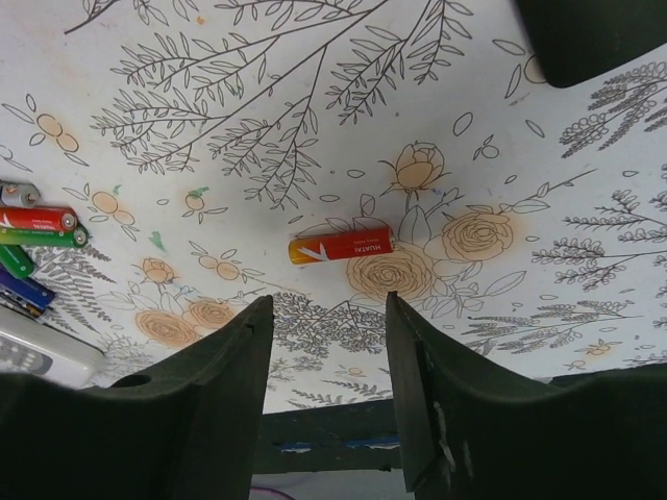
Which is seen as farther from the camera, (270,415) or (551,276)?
(270,415)

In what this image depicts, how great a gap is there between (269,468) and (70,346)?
0.809 ft

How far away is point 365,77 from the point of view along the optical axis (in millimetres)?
122

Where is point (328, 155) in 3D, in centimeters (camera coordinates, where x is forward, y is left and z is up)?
(14.3, 0.2, 3.5)

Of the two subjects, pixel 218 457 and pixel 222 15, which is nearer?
pixel 218 457

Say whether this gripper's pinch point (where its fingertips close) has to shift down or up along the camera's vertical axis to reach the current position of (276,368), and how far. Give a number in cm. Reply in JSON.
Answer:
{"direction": "down", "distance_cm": 5.3}

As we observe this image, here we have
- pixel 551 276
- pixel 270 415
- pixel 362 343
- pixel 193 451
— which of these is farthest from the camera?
pixel 270 415

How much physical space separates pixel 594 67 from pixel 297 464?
0.400 m

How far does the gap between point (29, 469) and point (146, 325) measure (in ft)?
0.759

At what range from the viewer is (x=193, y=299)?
22.0 centimetres

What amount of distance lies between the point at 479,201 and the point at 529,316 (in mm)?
73

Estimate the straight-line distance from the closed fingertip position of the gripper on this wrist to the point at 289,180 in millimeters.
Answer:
49

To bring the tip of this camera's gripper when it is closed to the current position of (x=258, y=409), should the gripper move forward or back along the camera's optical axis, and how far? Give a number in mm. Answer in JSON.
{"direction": "back", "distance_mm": 29}

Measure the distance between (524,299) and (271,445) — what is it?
28.5 centimetres

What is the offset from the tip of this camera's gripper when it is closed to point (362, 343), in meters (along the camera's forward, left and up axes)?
(0.075, -0.017, -0.029)

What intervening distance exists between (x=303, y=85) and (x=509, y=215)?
0.281ft

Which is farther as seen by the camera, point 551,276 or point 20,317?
point 20,317

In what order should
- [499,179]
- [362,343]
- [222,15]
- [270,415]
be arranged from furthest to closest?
1. [270,415]
2. [362,343]
3. [499,179]
4. [222,15]

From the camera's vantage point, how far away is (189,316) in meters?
0.233

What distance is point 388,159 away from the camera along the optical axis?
0.141 m

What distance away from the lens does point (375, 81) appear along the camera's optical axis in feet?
0.402

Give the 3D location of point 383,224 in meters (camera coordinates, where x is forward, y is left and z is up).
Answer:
(0.162, -0.019, 0.012)

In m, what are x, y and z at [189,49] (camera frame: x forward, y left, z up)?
(0.124, 0.044, 0.063)

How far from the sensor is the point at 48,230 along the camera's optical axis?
0.606 feet

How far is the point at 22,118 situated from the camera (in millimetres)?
152

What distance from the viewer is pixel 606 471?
0.115ft

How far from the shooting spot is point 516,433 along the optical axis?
0.162ft
